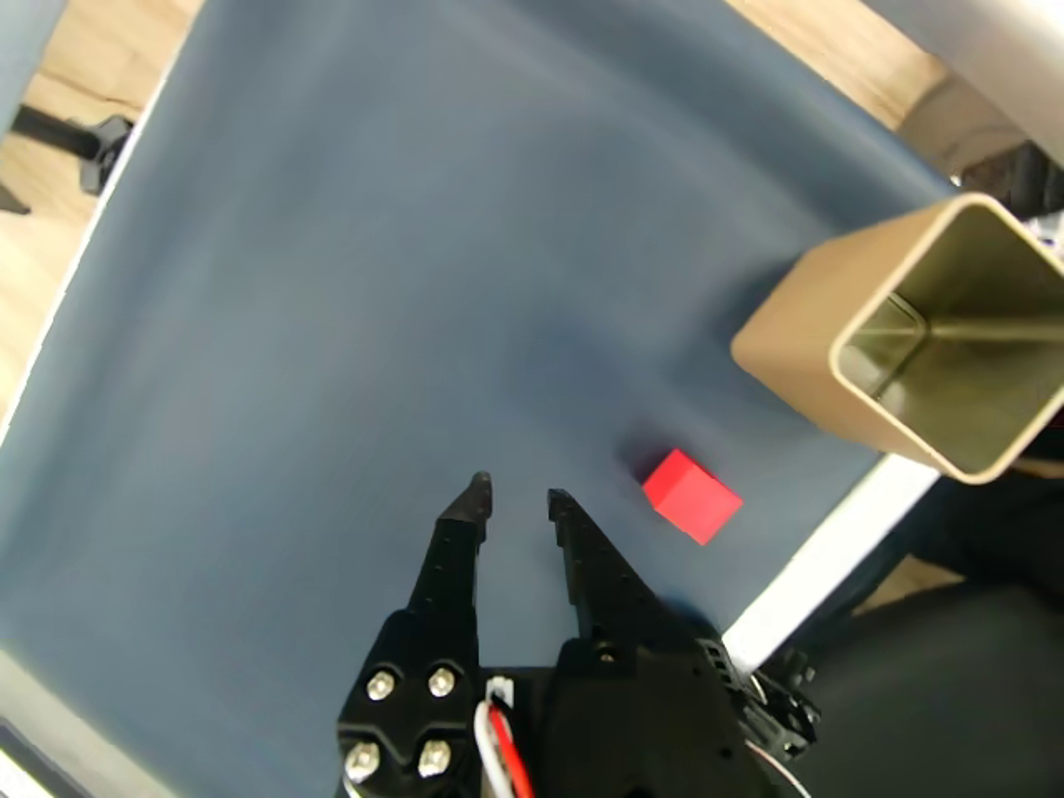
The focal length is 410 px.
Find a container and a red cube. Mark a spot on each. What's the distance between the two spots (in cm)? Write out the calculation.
Container: at (802, 348), depth ≈ 15.6 cm
Red cube: at (690, 496), depth ≈ 20.9 cm
Offset in the image plane ≈ 7.2 cm
Depth offset = 20.9 - 15.6 = 5.3 cm
Straight-line distance = sqrt(offset in the image plane^2 + depth offset^2) = sqrt(7.2^2 + 5.3^2) = 8.9 cm
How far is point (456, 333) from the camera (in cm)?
23.8
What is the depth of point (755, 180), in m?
0.211
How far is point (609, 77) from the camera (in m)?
0.211
